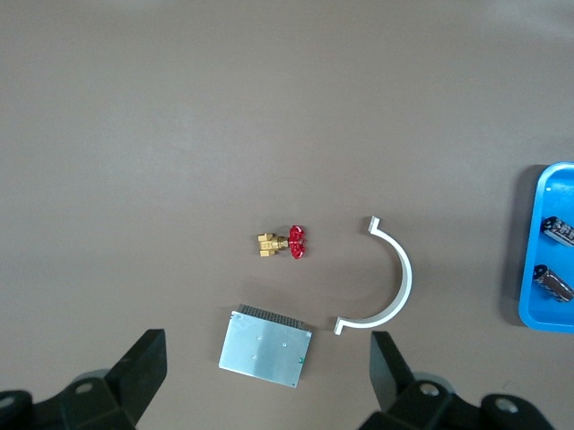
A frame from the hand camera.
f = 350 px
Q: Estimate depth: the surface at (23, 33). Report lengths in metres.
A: 0.552
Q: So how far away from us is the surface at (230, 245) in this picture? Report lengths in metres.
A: 0.575
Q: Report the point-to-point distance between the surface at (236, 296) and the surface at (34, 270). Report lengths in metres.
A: 0.348
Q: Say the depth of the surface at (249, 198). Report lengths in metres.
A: 0.566
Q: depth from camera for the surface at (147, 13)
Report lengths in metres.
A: 0.544
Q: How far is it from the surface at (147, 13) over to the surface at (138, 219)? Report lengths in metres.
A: 0.328
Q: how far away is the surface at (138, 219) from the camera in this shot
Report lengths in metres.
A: 0.575
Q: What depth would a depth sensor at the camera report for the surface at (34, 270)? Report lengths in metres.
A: 0.588
